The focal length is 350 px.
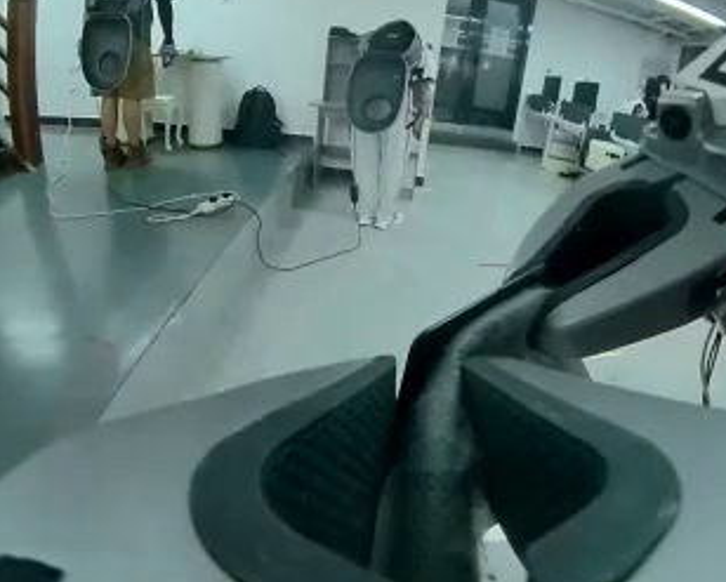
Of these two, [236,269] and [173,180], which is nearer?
[236,269]

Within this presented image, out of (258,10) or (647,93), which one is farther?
(647,93)

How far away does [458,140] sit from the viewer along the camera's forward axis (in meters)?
5.174

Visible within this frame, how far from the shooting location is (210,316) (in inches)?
53.10

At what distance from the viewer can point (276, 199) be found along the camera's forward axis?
6.915 ft

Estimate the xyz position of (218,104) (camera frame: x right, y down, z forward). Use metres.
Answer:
(-1.259, -1.469, 2.613)

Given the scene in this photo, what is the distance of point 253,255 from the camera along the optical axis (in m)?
1.768

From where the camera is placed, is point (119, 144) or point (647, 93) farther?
point (647, 93)

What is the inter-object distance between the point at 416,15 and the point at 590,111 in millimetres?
2330

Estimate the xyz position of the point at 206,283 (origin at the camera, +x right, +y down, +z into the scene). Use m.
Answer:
(-0.570, -0.009, 1.291)

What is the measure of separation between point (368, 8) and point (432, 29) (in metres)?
0.592

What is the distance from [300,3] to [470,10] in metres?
3.442

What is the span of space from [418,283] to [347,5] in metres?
2.410

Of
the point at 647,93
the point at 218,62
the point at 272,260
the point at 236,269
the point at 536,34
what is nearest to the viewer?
the point at 236,269

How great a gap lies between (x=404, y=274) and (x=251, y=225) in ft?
2.767

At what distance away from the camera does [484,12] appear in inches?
163.60

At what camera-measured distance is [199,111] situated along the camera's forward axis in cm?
254.7

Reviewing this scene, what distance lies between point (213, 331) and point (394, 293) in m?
0.863

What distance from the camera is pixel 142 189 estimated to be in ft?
6.083

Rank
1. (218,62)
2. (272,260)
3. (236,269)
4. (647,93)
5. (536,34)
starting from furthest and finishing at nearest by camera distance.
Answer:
(536,34), (647,93), (218,62), (272,260), (236,269)

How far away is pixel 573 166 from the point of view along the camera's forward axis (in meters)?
4.037

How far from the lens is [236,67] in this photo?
8.784 ft

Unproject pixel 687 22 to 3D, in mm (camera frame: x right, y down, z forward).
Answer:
(5141, -3957, 3095)
